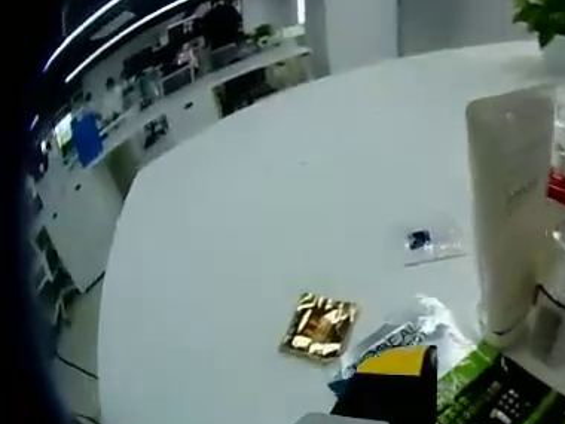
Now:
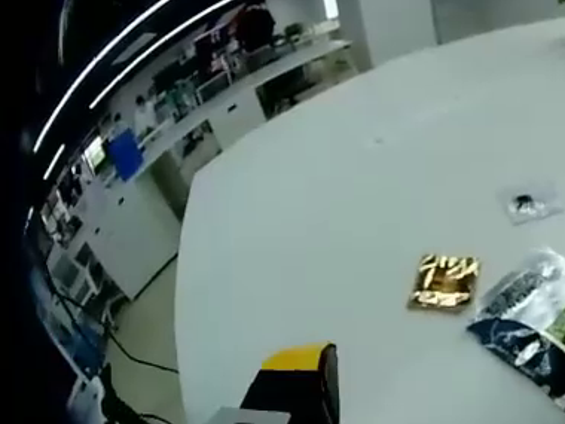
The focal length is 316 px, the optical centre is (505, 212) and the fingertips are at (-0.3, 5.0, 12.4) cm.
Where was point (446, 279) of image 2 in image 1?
[321, 324]
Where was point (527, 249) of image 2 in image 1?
[412, 296]
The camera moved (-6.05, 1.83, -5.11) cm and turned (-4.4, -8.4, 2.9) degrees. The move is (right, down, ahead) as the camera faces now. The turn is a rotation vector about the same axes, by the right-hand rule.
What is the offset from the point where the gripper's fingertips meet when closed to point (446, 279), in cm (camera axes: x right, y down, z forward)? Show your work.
Same point in image 1: (321, 324)
Lens distortion: too large to triangulate
Depth ≈ 30.1 cm
Right of the camera ≈ -5.8 cm
Down from the camera ≈ 6.7 cm
From the fingertips = (right, down, depth) - fingertips = (-5.8, 6.7, 30.1) - (-0.3, 5.0, 12.4) = (-5.5, 1.7, 17.7) cm
Between the fingers? no
